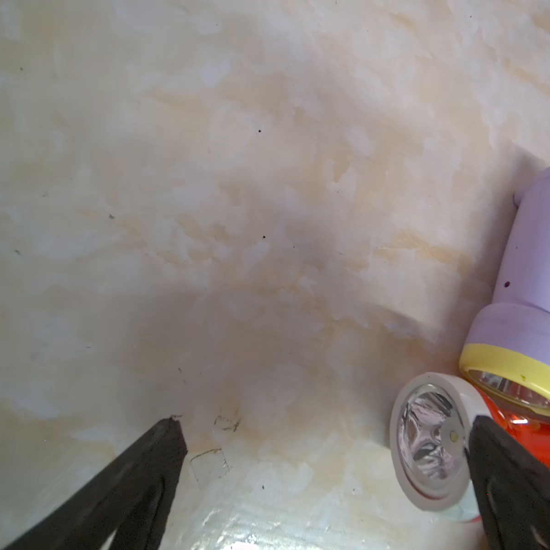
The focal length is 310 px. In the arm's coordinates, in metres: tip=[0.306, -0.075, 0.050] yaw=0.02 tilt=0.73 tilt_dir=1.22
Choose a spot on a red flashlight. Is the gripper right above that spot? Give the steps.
Red flashlight: pixel (432, 438)
Spot straight below the gripper: (291, 410)
Error right in the picture: about 0.049 m
Error up in the picture: about -0.007 m
Picture right, in the arm's axes = (cos(yaw), sin(yaw)) = (cos(0.02), sin(0.02)) = (1.000, 0.020)
Picture up, in the arm's axes = (-sin(yaw), cos(yaw)) = (-0.020, 1.000)
Move = error right * picture right + error up * picture up = 0.049 * (1.000, 0.020) + (-0.007) * (-0.020, 1.000) = (0.049, -0.006) m
New position = tip + move = (0.306, -0.075) + (0.049, -0.006) = (0.355, -0.081) m
Distance to move = sqrt(0.049^2 + (-0.006)^2) = 0.049 m
Lined up (within 0.02 m)? 0.049 >= 0.02, so no
